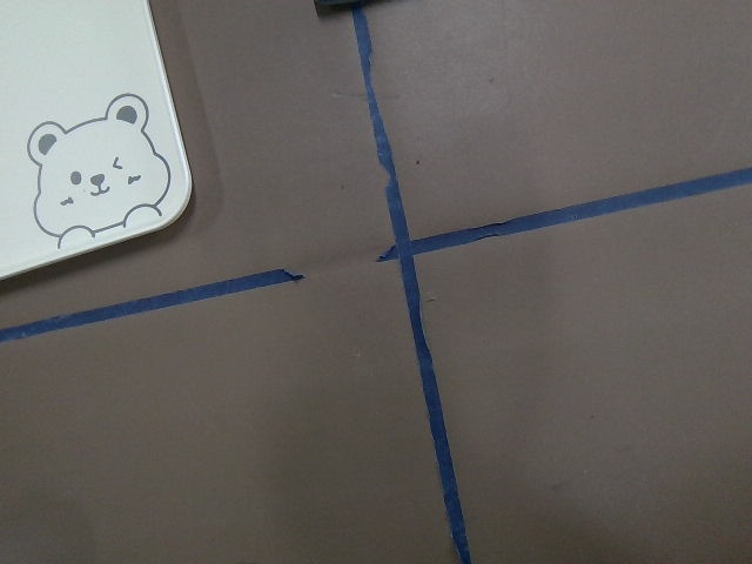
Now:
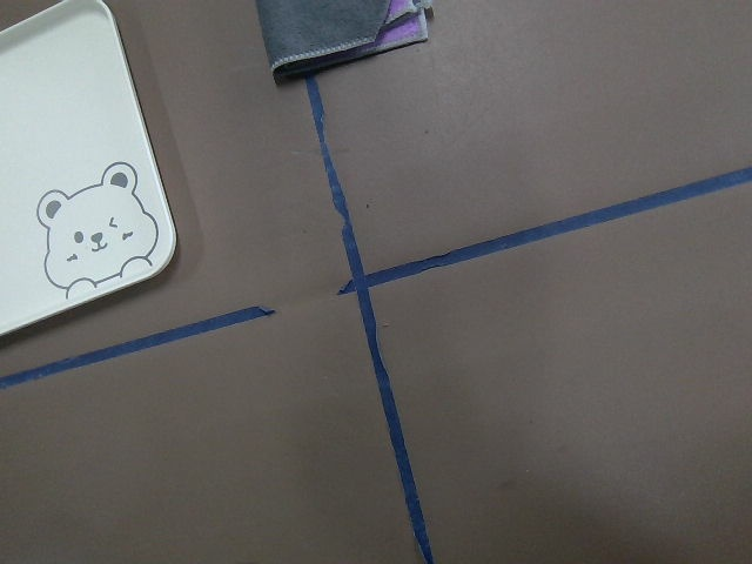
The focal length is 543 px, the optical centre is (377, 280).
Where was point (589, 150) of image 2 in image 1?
[677, 114]
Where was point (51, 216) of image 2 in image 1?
[44, 152]
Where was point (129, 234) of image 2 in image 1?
[136, 178]
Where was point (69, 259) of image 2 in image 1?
[64, 202]
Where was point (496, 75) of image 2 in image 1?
[575, 21]
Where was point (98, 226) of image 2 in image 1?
[99, 166]
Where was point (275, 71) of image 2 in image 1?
[318, 1]
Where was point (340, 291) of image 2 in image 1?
[380, 258]
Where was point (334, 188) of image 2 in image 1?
[379, 139]
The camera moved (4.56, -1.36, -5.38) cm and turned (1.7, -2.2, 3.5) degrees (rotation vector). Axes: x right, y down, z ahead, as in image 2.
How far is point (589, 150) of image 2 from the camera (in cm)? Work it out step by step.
In image 1: (677, 114)
Lens distortion: small
With the camera's turn undone = (677, 114) rotated by (-1.7, 2.2, -3.5) degrees = (691, 109)
Disparity in x = 691 - 589 = 102 px
Pixels from centre = 691 - 377 = 314 px
Depth = (focal length · move right - pixels from centre · move ahead) / disparity = (543 · 4.56 - 314 · (-5.38)) / 102 = (2476.08 - (-1689.32)) / 102 = 4165.4 / 102 = 40.8 cm
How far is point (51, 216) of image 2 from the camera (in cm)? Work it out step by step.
In image 1: (44, 152)
Lens distortion: small
With the camera's turn undone = (44, 152) rotated by (-1.7, 2.2, -3.5) degrees = (67, 191)
Disparity in y = 191 - 216 = -25 px
Pixels from centre = 191 - 280 = -89 px
Depth = (focal length · move down - pixels from centre · move ahead) / disparity = (543 · (-1.36) - (-89) · (-5.38)) / (-25) = (-738.48 - 478.82) / (-25) = -1217.3 / (-25) = 48.7 cm
